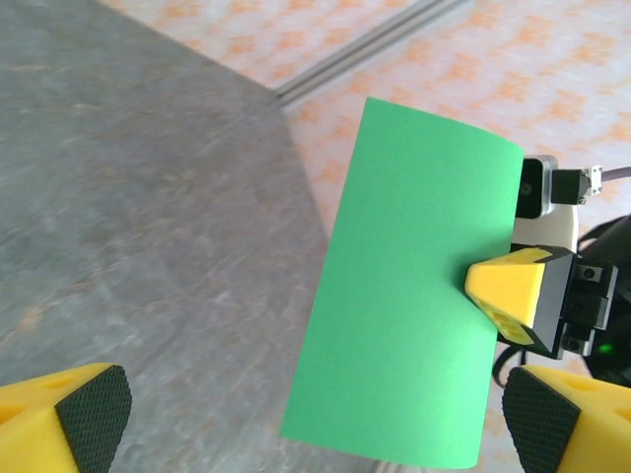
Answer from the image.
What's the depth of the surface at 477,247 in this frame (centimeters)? ~21.4 centimeters
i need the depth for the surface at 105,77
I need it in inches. ~16.4 inches
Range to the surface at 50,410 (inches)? ~2.7 inches
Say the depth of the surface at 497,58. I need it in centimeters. ~69.0 centimeters
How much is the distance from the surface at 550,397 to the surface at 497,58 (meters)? ~0.764 meters
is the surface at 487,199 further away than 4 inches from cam yes
